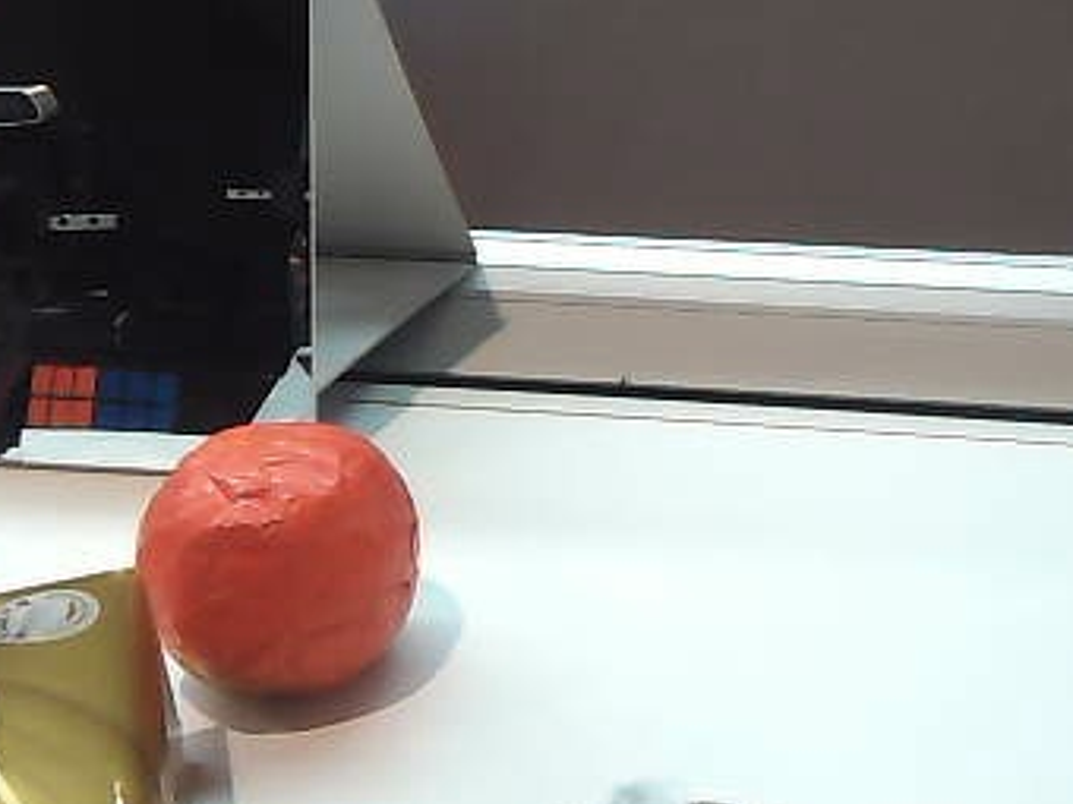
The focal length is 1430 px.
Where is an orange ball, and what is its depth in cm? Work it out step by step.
Pixel: (282, 531)
Edges: (137, 558), (414, 558)
Span in pixels = 414 - 137 = 277 px
Real span ≈ 6.9 cm
Distance = focal length · real span / span in pixels = 1430 · 6.9 / 277 = 35.6 cm
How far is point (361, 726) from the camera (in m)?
0.382
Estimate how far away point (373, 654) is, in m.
0.388
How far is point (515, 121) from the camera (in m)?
0.663
